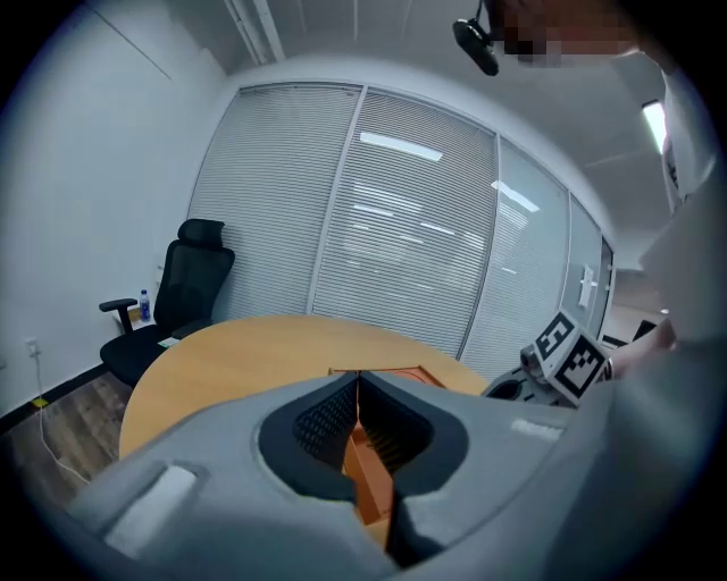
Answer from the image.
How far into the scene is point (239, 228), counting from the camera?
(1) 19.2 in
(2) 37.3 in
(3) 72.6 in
(2) 37.3 in

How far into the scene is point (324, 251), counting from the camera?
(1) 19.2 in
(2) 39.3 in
(2) 39.3 in

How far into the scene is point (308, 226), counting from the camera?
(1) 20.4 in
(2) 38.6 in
(2) 38.6 in

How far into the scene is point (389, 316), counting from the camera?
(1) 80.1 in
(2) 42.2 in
(2) 42.2 in

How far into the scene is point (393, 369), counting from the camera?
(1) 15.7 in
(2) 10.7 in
(1) 15.7 in

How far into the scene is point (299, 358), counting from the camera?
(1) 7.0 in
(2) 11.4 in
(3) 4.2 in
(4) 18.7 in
(4) 18.7 in

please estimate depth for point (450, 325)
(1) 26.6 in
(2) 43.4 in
(2) 43.4 in

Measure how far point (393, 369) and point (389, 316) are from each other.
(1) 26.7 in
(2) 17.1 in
(1) 26.7 in

